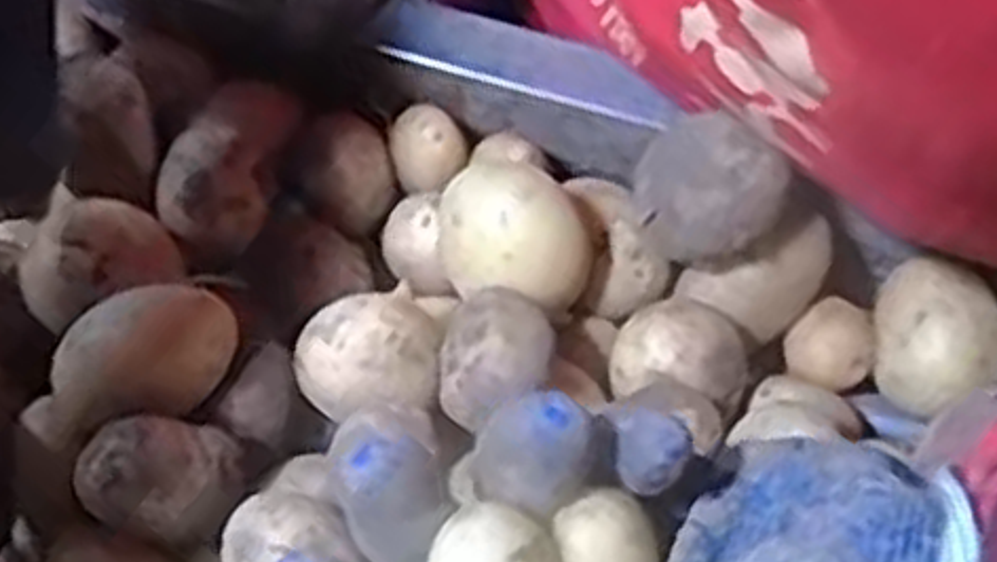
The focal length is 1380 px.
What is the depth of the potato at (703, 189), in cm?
44.1
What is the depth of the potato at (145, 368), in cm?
42.7
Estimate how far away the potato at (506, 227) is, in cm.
45.1
